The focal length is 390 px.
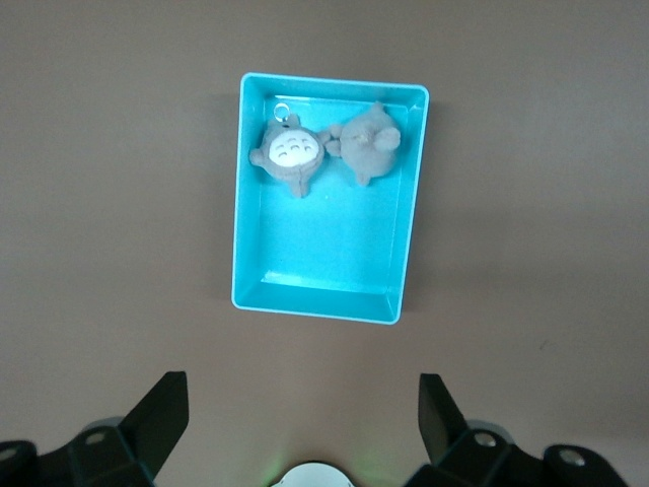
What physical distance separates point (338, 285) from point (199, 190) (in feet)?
0.906

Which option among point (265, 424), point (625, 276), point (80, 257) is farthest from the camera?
point (265, 424)

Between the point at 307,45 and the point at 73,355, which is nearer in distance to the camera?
the point at 307,45

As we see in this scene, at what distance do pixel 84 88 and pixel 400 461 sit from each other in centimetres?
83.4

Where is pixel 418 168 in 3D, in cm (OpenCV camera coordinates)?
(11.9, -10.4, 51.8)

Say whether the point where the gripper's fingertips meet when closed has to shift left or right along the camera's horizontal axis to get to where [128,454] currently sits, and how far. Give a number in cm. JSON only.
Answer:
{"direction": "left", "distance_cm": 4.4}

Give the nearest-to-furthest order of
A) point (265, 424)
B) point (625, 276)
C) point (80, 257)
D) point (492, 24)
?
point (492, 24)
point (625, 276)
point (80, 257)
point (265, 424)

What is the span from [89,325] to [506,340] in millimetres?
731

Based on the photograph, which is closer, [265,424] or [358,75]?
[358,75]

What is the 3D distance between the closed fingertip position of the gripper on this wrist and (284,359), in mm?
549

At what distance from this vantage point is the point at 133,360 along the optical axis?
709mm

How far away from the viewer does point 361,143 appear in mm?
537

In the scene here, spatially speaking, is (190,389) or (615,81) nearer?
(615,81)

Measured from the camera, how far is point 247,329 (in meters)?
0.685

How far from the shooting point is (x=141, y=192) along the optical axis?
64.3 cm

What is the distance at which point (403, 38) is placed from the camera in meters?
0.576

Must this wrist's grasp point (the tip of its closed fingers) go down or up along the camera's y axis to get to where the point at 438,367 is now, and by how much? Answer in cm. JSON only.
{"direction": "down", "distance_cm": 14.6}

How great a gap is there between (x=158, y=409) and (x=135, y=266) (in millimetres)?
610

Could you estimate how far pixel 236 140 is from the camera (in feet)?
2.031

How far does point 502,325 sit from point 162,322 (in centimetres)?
58.6

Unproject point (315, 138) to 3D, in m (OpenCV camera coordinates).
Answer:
(-0.017, -0.156, 0.562)

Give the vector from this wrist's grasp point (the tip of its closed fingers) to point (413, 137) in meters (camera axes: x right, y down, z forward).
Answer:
(0.130, -0.217, 0.385)

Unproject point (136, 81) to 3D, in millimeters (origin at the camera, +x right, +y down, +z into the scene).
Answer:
(-298, -259, 607)

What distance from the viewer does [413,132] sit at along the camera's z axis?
0.553 meters

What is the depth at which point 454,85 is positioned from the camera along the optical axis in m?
0.585

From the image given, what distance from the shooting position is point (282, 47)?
587 millimetres

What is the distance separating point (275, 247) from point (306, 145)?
18.2 cm
